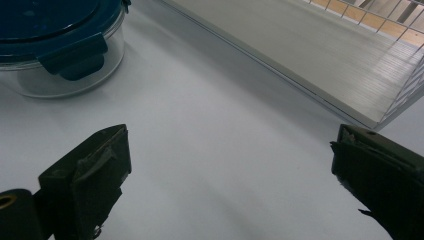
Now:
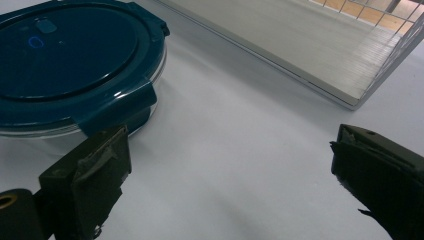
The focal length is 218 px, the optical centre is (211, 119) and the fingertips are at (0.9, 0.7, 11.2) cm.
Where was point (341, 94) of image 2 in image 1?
[358, 115]
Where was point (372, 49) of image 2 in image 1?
[392, 66]
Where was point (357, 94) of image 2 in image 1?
[377, 117]
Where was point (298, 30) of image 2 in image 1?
[314, 43]
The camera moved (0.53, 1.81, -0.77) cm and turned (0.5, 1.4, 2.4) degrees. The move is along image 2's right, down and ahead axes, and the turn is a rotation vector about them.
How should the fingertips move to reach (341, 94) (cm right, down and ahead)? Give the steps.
Match in image 1: (358, 115)
Lens distortion: small
Corrected for the turn = (358, 115) rotated by (-0.5, -1.4, -2.4) degrees = (350, 111)
Parallax in y = 111 - 94 = 17 px
Pixels from centre = 111 - 119 = -8 px
Depth = (focal length * move down - pixels from centre * move ahead) / parallax = (218 * 1.81 - (-8) * (-0.77)) / 17 = (394.58 - 6.16) / 17 = 388.42 / 17 = 22.8 cm
Right of the camera ≈ 13.7 cm
Down from the camera ≈ -2.7 cm
From the fingertips = (right, down, depth) - fingertips = (13.7, -2.7, 22.8) - (0.9, 0.7, 11.2) = (12.8, -3.4, 11.6) cm
Between the fingers? no
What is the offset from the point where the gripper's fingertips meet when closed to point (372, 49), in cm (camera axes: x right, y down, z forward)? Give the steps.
Match in image 1: (392, 66)
Lens distortion: small
Corrected for the turn = (392, 66) rotated by (-0.5, -1.4, -2.4) degrees = (381, 62)
Parallax in y = 62 - 49 = 13 px
Pixels from centre = 62 - 119 = -57 px
Depth = (focal length * move down - pixels from centre * move ahead) / parallax = (218 * 1.81 - (-57) * (-0.77)) / 13 = (394.58 - 43.89) / 13 = 350.69 / 13 = 27.0 cm
Right of the camera ≈ 20.1 cm
Down from the camera ≈ -8.8 cm
From the fingertips = (right, down, depth) - fingertips = (20.1, -8.8, 27.0) - (0.9, 0.7, 11.2) = (19.2, -9.5, 15.8) cm
Between the fingers? no
